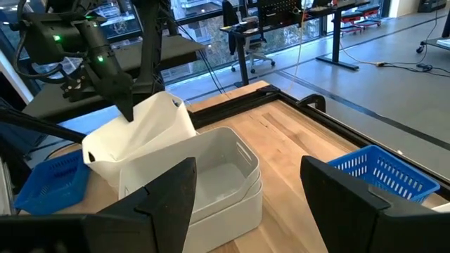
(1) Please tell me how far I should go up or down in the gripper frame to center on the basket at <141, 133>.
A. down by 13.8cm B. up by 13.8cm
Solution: A
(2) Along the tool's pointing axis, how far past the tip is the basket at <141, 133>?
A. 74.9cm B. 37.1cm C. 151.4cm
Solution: B
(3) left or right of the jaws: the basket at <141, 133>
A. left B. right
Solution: A
